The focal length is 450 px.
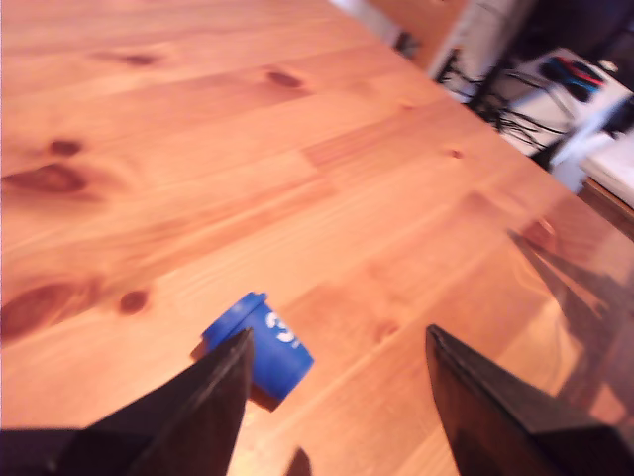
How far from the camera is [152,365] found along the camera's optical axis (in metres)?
0.197

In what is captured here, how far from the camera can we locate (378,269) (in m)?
0.271

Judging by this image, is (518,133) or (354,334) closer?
(354,334)

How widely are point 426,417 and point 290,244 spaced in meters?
0.116

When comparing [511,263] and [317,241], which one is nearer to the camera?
[317,241]

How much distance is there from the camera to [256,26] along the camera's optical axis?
418mm

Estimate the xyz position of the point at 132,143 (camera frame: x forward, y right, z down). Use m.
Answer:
(0.278, -0.113, -0.058)

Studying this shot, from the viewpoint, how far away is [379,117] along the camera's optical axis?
0.380 metres

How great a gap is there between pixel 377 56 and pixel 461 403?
0.414 meters

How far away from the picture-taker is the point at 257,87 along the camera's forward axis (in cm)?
35.6

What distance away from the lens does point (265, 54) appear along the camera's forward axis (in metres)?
0.392

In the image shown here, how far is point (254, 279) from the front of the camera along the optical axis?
0.788 feet

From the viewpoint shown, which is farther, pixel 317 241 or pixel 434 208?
pixel 434 208

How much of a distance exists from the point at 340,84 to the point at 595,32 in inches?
67.24

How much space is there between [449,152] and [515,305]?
0.148 metres

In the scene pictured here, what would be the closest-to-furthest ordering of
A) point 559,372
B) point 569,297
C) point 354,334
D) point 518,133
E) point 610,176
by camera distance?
1. point 354,334
2. point 559,372
3. point 569,297
4. point 610,176
5. point 518,133

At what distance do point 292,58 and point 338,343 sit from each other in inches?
10.89

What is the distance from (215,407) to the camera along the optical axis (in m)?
0.102

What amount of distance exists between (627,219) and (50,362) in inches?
48.76

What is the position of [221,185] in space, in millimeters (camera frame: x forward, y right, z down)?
(277, -58, -32)

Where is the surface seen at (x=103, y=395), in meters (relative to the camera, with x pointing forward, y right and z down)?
(0.184, -0.086, 0.064)

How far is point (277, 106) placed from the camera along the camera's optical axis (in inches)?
13.68

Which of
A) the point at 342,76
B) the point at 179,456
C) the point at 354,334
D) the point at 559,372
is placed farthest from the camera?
the point at 342,76
